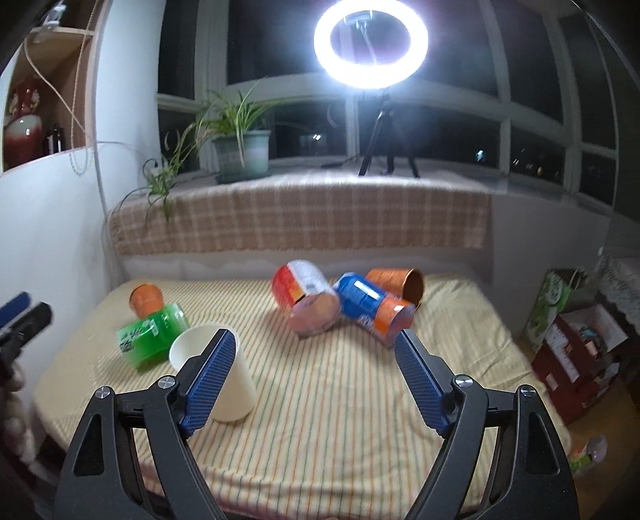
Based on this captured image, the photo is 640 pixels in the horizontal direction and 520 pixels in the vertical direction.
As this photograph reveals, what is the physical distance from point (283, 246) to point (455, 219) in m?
0.353

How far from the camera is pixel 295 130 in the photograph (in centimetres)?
107.4

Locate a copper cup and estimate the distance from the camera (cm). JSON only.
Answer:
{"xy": [400, 282], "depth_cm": 34.4}

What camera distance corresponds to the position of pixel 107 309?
0.406 metres

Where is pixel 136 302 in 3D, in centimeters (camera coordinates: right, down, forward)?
(-30.8, 6.2, 33.9)

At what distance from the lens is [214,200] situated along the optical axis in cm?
45.3

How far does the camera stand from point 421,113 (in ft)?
3.143

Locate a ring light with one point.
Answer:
[370, 42]

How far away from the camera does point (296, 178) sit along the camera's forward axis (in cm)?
48.6

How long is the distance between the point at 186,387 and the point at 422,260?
494 mm

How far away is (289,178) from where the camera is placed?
491mm

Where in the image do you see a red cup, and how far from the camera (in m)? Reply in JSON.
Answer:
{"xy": [306, 302], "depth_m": 0.317}

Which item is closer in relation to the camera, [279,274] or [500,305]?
[279,274]

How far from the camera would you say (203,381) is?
0.076m

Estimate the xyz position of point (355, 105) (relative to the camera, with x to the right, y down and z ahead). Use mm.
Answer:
(186, -737, 951)

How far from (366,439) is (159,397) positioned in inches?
8.56

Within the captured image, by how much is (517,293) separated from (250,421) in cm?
69.3

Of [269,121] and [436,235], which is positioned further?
[269,121]

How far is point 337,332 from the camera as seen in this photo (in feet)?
1.159

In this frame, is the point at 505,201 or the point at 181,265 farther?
the point at 181,265

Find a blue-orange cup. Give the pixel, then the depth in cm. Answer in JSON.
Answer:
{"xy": [372, 308], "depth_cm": 31.7}
